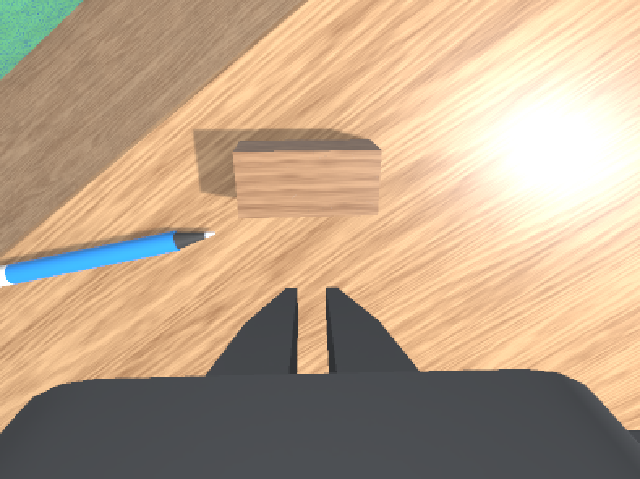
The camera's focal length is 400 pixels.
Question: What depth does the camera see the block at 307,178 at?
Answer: 18.7 cm

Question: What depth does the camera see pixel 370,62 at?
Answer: 19.6 cm

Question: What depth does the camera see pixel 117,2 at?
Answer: 87.6 cm

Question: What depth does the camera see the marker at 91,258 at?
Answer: 21.4 cm

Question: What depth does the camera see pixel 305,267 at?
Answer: 23.8 cm

